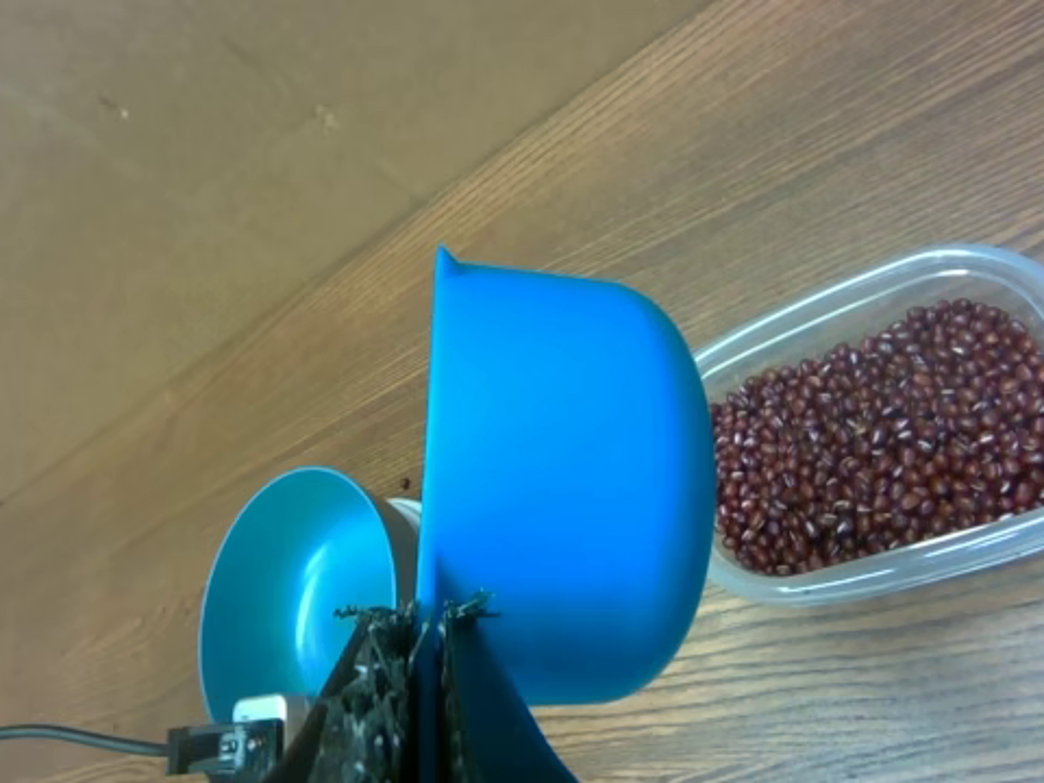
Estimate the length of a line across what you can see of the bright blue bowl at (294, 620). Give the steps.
Physical size ≈ 15.1 cm
Opposite edges: (200, 687), (371, 498)
Size in pixels = sqrt((371 - 200)^2 + (687 - 498)^2) = 255 px
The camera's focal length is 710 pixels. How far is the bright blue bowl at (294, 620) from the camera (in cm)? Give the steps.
Distance = focal length * physical size / size in pixels = 710 * 15.1 / 255 = 42.0 cm
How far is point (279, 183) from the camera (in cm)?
56.8
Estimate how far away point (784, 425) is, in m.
0.313
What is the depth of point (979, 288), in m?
0.272
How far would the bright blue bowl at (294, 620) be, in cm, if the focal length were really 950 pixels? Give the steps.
Distance = focal length * physical size / size in pixels = 950 * 15.1 / 255 = 56.3 cm
